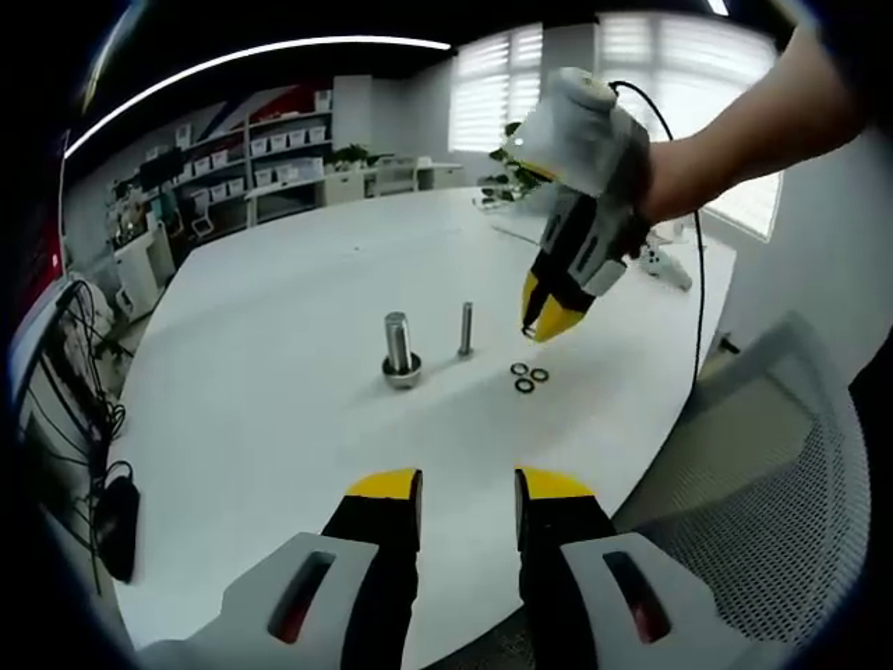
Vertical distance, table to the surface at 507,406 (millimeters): 0
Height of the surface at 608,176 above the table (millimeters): 194
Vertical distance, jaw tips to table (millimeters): 83
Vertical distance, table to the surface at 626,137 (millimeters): 221
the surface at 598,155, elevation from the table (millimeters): 205
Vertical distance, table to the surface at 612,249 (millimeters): 147
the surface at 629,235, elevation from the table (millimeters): 159
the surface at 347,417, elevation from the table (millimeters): 0
